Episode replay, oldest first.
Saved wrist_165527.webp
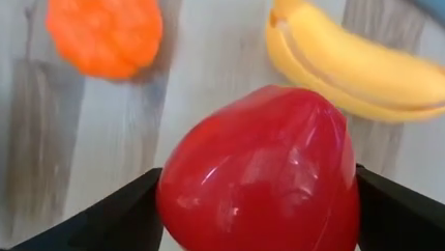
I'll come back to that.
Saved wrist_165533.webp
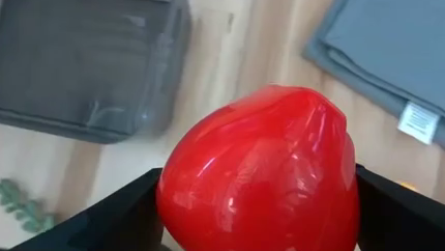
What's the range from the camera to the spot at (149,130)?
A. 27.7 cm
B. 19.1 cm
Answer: A
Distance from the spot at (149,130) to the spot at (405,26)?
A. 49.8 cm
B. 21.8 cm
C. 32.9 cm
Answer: B
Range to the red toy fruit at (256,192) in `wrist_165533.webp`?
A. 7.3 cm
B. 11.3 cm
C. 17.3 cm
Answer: A
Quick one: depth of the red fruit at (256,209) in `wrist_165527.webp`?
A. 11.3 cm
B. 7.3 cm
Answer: B
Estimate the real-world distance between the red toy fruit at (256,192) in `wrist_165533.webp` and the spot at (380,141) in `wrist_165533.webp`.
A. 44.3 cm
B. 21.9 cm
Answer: B
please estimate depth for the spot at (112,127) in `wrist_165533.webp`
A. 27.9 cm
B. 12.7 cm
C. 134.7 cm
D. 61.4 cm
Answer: A
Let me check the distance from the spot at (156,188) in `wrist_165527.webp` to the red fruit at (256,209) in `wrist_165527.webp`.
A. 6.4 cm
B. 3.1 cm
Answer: B
